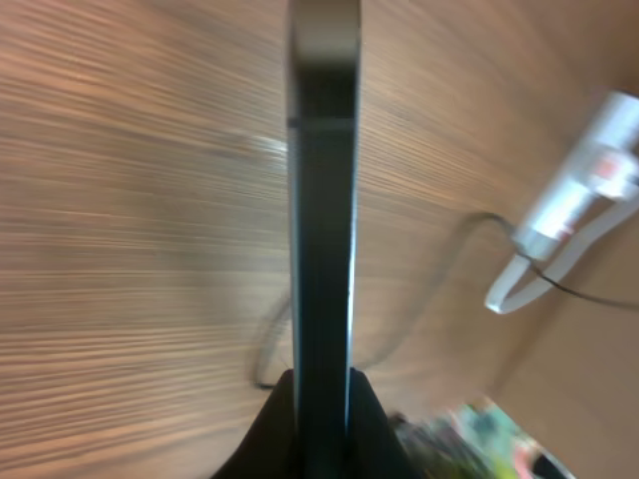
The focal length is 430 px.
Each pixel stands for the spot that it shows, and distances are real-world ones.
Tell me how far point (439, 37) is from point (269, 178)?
0.143m

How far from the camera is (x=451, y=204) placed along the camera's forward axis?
397 millimetres

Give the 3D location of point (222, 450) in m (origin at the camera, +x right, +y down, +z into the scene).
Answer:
(-0.092, 0.202, 0.411)

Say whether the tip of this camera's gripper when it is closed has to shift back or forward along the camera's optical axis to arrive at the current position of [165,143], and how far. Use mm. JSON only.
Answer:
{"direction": "forward", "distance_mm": 118}

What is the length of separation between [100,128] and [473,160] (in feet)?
0.974

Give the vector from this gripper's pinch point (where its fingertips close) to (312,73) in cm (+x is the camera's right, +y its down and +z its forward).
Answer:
(-0.1, -5.3, -4.6)

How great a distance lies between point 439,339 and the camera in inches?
22.46

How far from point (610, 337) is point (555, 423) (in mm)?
210

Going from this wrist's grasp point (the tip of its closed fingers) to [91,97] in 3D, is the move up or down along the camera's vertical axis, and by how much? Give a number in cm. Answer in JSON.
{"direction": "up", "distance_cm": 9.4}

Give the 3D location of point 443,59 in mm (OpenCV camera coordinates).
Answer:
(84, -121, 288)

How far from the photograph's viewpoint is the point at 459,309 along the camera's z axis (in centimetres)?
55.0

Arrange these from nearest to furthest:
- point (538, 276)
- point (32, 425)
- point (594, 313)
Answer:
point (32, 425) < point (538, 276) < point (594, 313)

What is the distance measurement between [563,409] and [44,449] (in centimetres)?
89.5

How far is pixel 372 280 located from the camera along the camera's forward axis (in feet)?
1.281

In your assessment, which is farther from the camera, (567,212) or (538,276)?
(538,276)

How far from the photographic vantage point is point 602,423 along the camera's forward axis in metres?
0.794

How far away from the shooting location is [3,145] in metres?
0.175

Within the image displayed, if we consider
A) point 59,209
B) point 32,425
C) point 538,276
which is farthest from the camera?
point 538,276

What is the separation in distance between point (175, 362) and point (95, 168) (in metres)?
0.158

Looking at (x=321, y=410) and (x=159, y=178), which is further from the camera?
(x=159, y=178)

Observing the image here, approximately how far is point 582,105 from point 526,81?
125 millimetres

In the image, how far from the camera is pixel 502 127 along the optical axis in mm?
374

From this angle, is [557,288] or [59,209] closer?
[59,209]

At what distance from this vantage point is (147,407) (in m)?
0.314

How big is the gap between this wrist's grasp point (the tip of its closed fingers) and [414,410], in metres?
0.651

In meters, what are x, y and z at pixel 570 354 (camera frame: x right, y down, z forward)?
(0.496, 0.228, 0.841)

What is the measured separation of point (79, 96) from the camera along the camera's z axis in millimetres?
181
